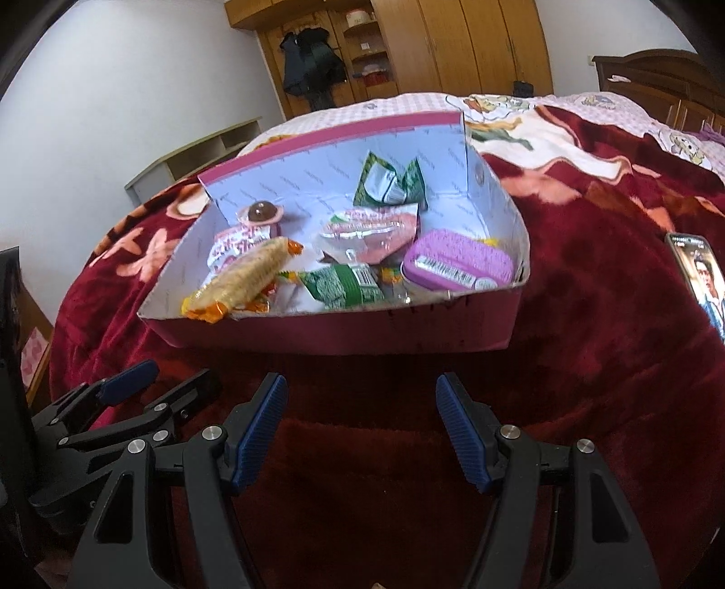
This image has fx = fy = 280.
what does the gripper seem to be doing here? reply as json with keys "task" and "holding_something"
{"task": "picking up or sorting small wrapped items in an open container", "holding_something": false}
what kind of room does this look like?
a bedroom
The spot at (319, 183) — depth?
It's 25.3cm away.
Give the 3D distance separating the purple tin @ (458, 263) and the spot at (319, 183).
Roughly 17.7cm in a straight line.
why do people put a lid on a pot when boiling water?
it traps the heat so the water boils faster.
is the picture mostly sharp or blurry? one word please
sharp
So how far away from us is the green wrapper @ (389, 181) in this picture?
I'd say 19.8cm.
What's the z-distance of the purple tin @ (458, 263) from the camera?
That's 13.8cm.
